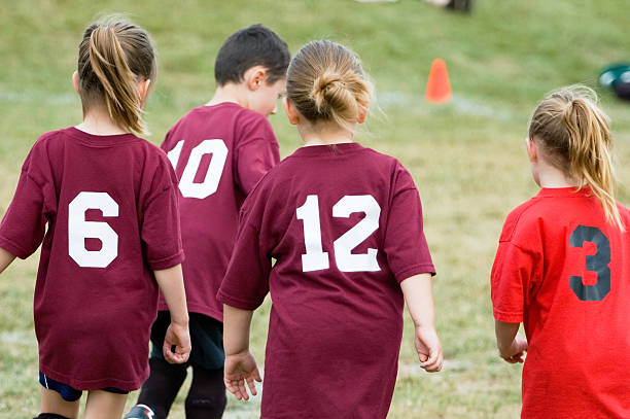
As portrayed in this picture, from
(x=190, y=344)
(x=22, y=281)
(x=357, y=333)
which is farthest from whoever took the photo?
(x=22, y=281)

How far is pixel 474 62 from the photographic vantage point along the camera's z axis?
119 ft

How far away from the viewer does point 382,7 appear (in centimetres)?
4019

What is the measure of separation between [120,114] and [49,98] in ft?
71.0

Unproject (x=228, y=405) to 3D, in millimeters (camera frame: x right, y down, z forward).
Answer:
(-424, 954, 9227)

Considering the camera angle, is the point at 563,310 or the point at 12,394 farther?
the point at 12,394

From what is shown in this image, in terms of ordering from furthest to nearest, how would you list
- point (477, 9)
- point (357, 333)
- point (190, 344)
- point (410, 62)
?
point (477, 9) > point (410, 62) > point (190, 344) > point (357, 333)

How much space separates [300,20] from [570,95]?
30994mm

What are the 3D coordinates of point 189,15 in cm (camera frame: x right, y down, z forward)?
(-241, -373, 3650)

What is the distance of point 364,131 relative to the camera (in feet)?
20.9

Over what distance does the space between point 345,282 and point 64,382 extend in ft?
3.55

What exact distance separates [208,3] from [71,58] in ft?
20.0

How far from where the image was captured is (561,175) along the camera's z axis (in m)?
5.84

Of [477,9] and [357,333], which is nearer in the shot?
[357,333]

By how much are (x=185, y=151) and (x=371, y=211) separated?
210 centimetres

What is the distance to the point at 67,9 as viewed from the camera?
3581cm

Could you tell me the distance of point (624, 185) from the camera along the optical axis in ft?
66.5

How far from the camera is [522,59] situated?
37.1 meters

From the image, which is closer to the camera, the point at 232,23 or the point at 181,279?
the point at 181,279

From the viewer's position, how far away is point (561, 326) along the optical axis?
560 cm

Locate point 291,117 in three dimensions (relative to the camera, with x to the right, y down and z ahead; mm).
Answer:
(-72, -284, 5863)

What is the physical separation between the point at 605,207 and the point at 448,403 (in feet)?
12.2

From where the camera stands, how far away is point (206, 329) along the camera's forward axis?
296 inches
